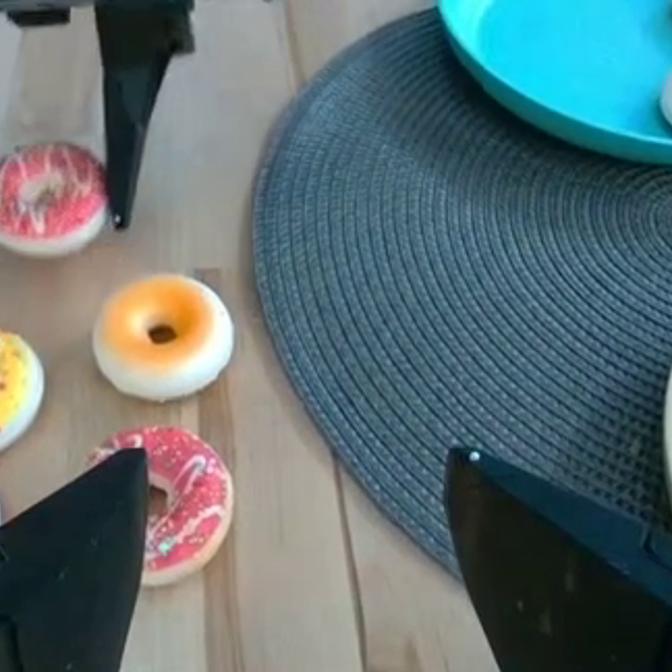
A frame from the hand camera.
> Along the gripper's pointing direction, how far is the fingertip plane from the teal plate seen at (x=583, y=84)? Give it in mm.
Looks like 250 mm.
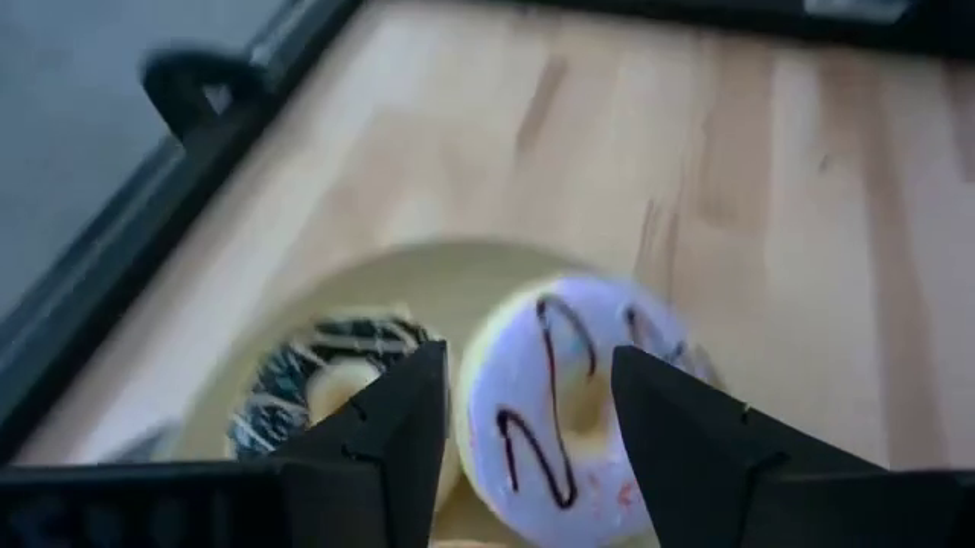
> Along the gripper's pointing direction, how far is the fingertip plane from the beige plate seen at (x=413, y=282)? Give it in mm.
Looks like 82 mm.
